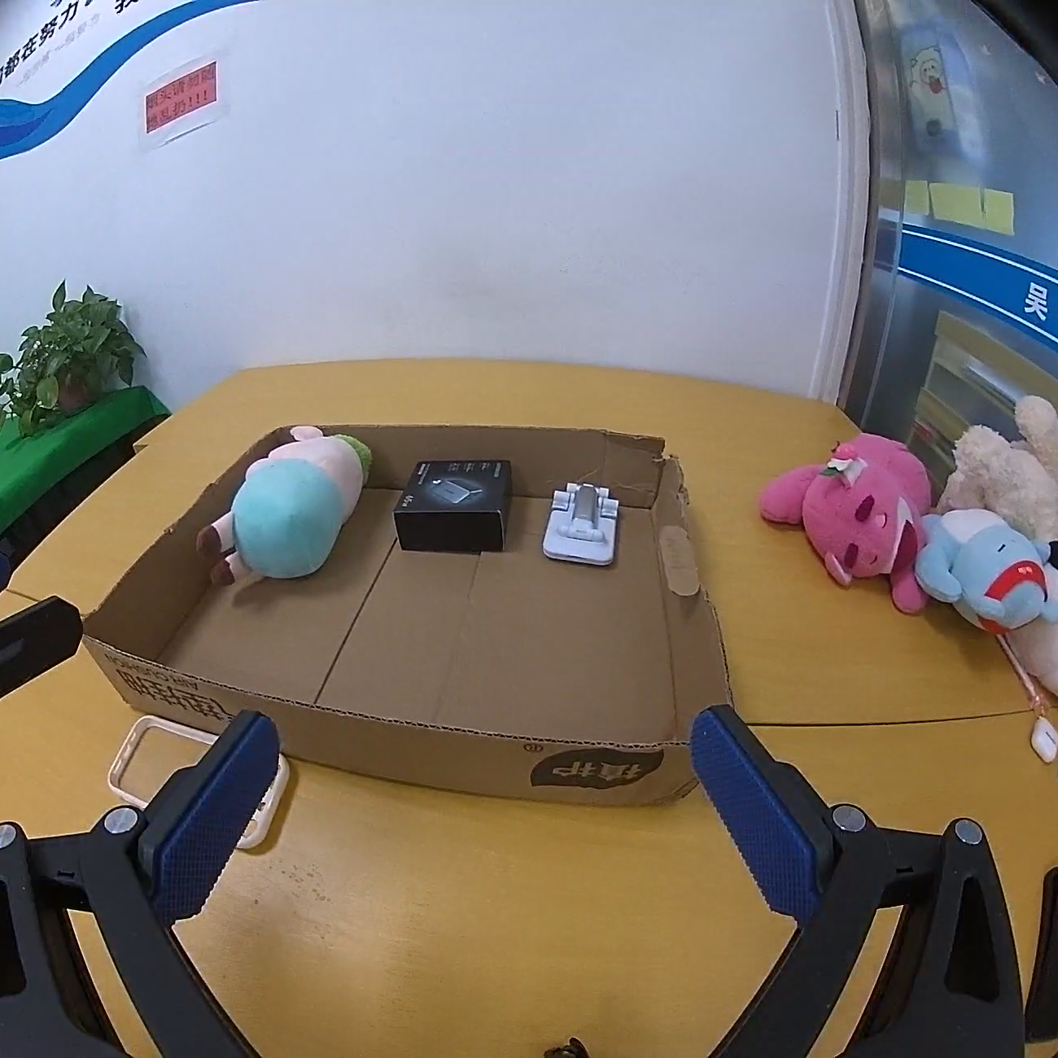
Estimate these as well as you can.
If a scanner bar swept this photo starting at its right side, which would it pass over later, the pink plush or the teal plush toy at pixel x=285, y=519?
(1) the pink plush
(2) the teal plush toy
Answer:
(2)
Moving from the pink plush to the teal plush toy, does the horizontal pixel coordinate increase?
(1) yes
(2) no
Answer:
(2)
